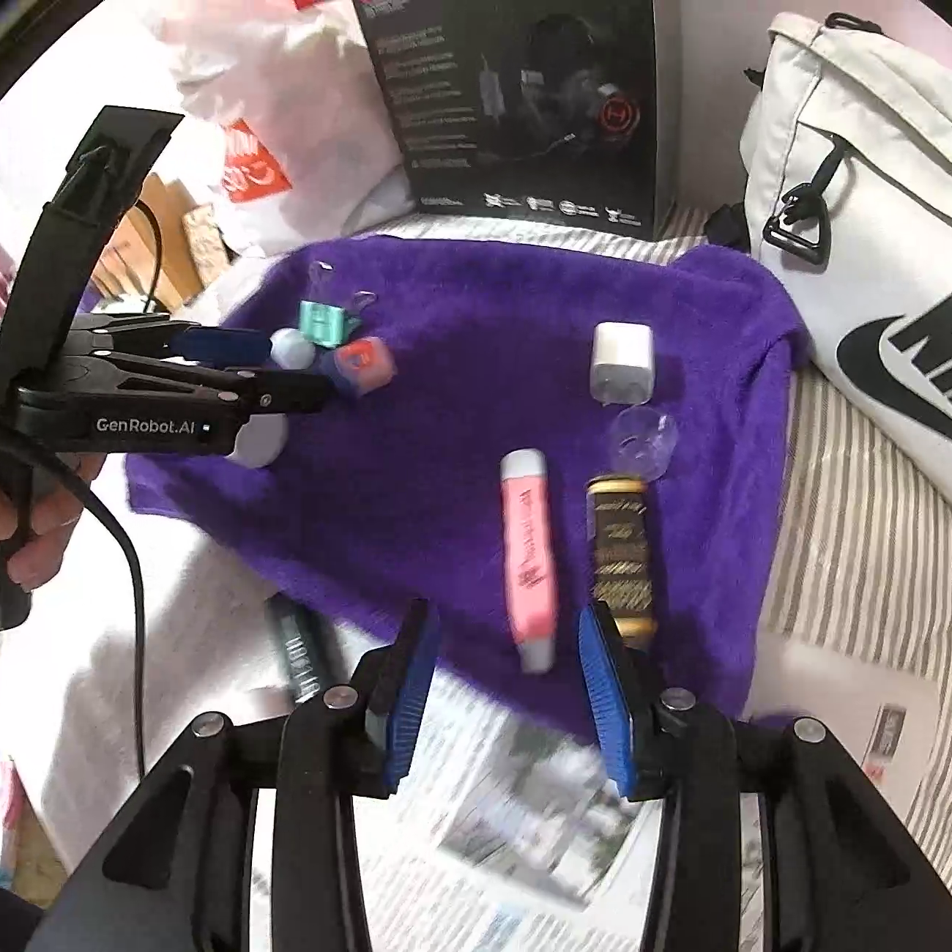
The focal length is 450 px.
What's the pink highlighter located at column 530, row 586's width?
1.7 centimeters.
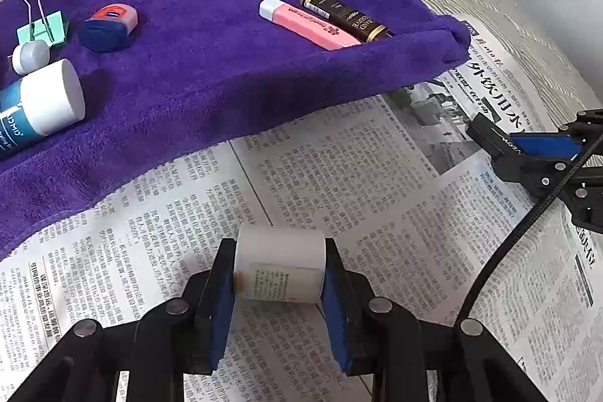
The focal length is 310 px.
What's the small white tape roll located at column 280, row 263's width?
3.1 centimeters.
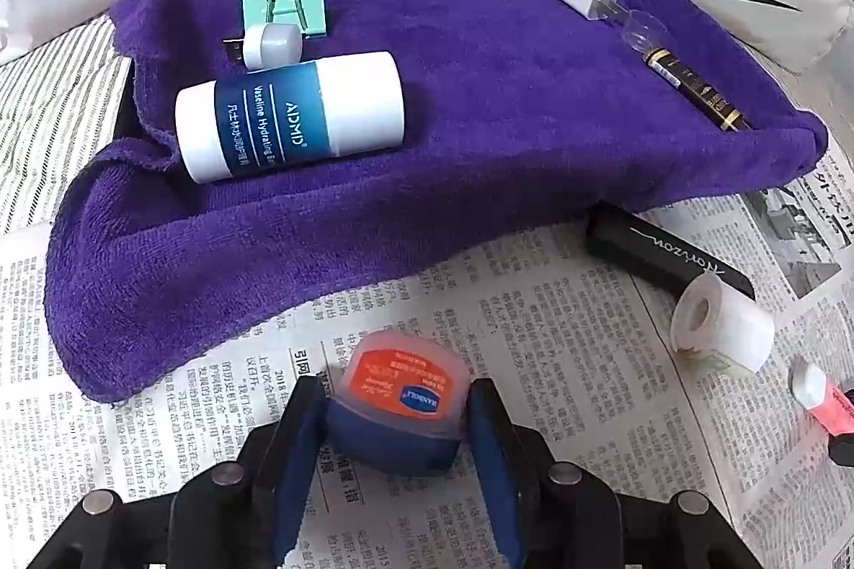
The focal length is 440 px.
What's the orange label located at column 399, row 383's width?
1.6 centimeters.
